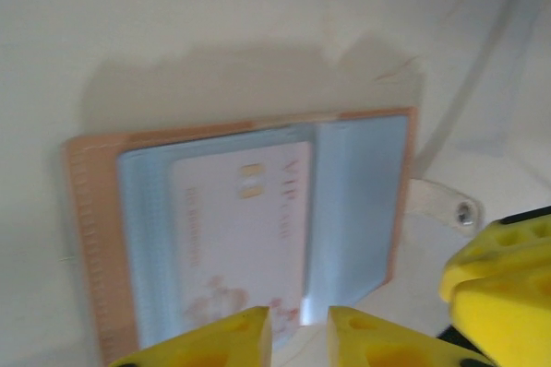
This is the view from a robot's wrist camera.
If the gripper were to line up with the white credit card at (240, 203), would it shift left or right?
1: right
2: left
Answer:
2
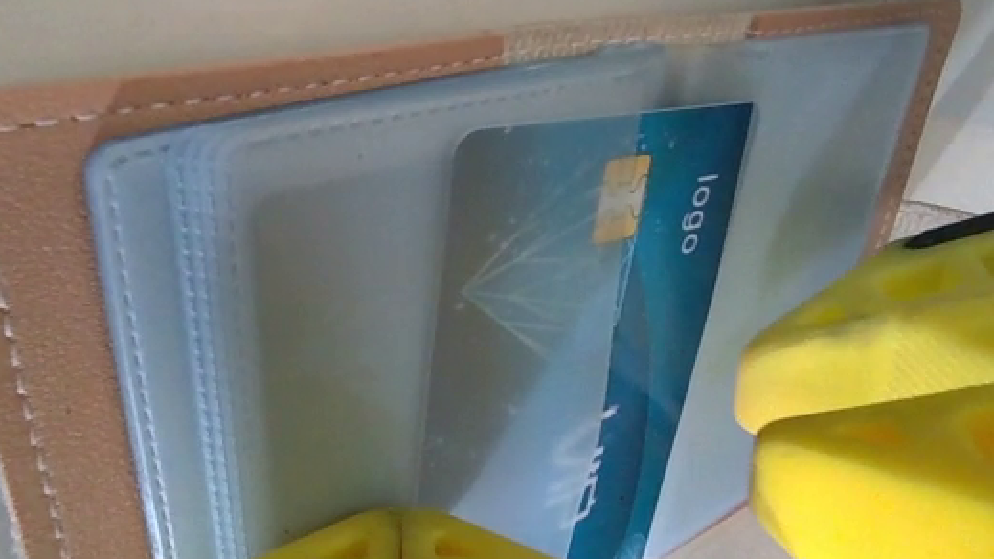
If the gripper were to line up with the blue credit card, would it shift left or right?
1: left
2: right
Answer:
2
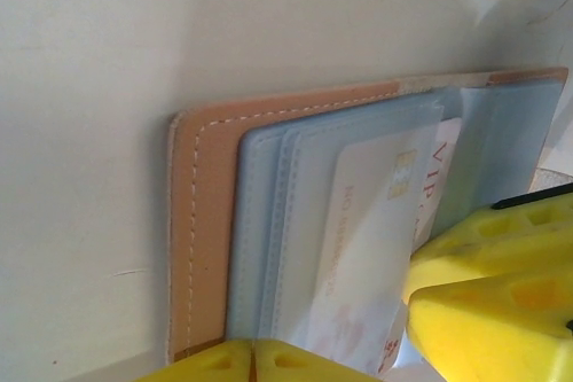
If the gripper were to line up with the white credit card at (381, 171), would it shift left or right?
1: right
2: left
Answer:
1
